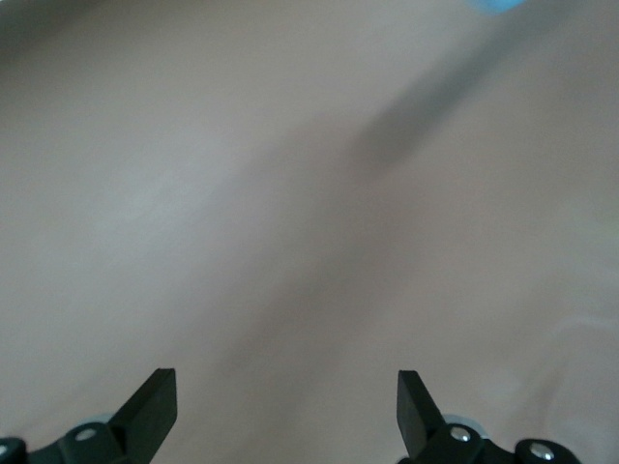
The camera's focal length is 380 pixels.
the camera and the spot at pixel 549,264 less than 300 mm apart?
no
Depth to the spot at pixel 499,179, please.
607 mm
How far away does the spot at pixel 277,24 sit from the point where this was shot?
540 mm
